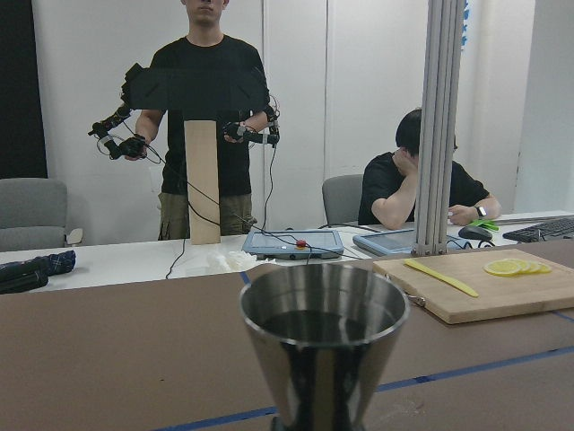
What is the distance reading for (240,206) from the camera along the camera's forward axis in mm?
1779

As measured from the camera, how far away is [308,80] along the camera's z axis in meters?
2.677

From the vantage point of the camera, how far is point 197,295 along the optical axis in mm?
677

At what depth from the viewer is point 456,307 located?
575mm

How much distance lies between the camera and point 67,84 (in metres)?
2.296

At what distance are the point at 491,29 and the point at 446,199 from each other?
2.247 metres

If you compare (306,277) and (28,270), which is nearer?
(306,277)

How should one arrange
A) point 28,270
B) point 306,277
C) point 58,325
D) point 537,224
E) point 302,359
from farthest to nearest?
point 537,224 > point 28,270 > point 58,325 > point 306,277 > point 302,359

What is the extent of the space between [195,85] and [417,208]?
2.570ft

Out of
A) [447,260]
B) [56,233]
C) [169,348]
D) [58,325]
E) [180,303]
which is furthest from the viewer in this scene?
[56,233]

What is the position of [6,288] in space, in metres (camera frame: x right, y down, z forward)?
(-0.620, 0.156, 0.916)

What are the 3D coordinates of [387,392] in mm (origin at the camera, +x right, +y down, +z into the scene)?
(101, 177, 422)

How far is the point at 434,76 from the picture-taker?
79.3cm

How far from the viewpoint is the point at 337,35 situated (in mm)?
2672

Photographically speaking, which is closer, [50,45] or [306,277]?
[306,277]

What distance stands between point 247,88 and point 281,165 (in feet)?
4.734

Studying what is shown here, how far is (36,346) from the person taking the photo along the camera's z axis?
0.520 metres

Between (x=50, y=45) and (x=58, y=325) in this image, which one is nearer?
(x=58, y=325)

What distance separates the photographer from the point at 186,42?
66.38 inches

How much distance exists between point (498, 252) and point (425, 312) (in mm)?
328

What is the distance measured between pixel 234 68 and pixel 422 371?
149.7cm

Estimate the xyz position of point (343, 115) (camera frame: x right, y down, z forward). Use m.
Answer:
(0.372, -0.687, 2.798)

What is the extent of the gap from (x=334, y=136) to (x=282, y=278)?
2.664 metres
